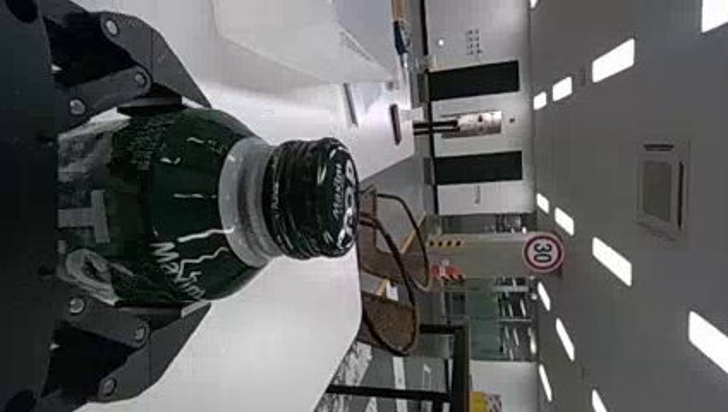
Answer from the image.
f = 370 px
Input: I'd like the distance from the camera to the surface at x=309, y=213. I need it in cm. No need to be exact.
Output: Roughly 11 cm from the viewpoint.
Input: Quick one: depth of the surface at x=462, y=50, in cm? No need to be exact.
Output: It's 728 cm away.
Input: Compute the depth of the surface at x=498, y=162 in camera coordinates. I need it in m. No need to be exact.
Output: Its depth is about 7.60 m.
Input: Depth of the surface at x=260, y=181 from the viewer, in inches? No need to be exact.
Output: Roughly 4 in from the viewpoint.
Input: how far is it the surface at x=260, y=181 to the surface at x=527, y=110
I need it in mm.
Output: ~8063 mm
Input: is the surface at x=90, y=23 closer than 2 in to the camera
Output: no
